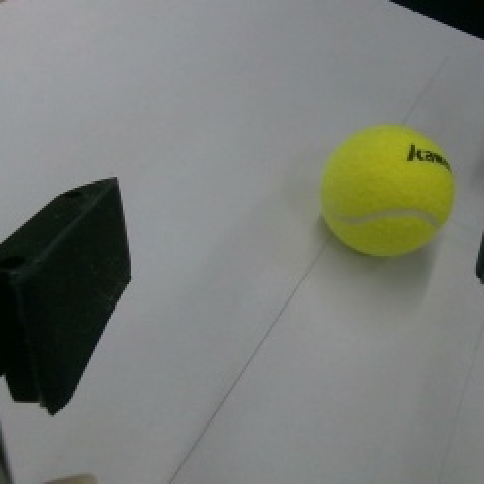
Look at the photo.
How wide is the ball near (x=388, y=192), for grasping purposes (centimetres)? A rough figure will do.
Approx. 6 cm
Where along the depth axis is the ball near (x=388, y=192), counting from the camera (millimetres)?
Approx. 194 mm
